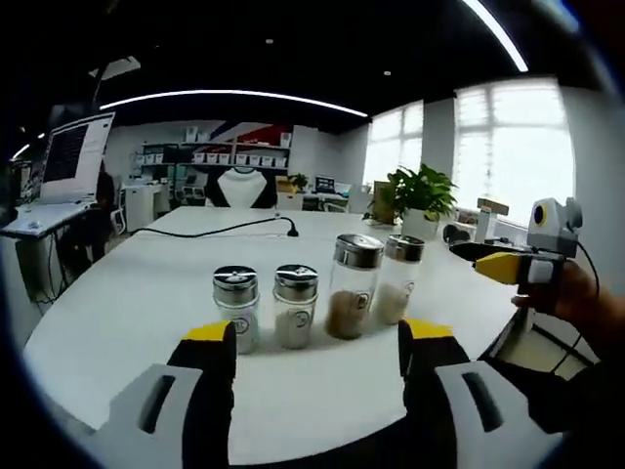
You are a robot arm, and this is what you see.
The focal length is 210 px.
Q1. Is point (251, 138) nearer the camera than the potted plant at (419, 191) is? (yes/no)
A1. No.

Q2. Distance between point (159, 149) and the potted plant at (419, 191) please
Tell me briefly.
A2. Approximately 568cm.

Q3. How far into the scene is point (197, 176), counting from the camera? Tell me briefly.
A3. I'd say 426cm.

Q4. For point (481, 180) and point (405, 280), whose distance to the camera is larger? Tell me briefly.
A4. The farther one is point (481, 180).

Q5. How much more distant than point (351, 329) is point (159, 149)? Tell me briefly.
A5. I'd say 351cm.

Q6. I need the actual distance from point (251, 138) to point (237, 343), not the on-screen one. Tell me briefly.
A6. Close to 532cm.

